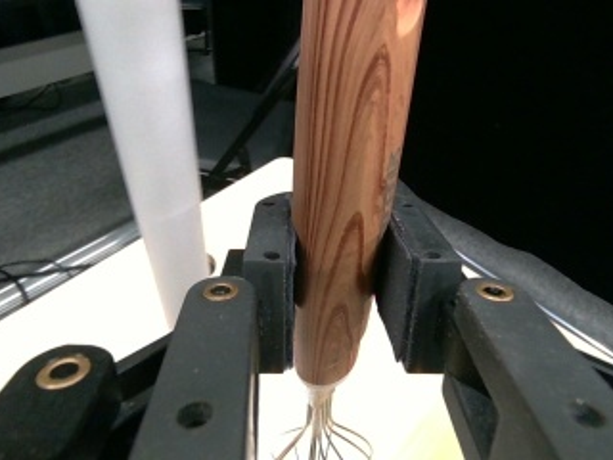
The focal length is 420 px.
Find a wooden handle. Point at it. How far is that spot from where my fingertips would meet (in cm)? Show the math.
Where the fingertips would meet: at (341, 258), depth ~ 11.4 cm
Wooden handle: at (359, 33), depth ~ 7.1 cm
Forward = object depth - fingertip depth = 7.1 - 11.4 = -4.3 cm
Right of the fingertips ~ -0.1 cm
Down from the fingertips ~ -4.1 cm
Total distance = sqrt(forward**2 + right**2 + down**2) = sqrt((-4.3)**2 + (-0.1)**2 + (-4.1)**2) = 5.9 cm
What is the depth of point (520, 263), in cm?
137.2
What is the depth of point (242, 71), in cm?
140.7
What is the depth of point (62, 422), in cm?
5.1
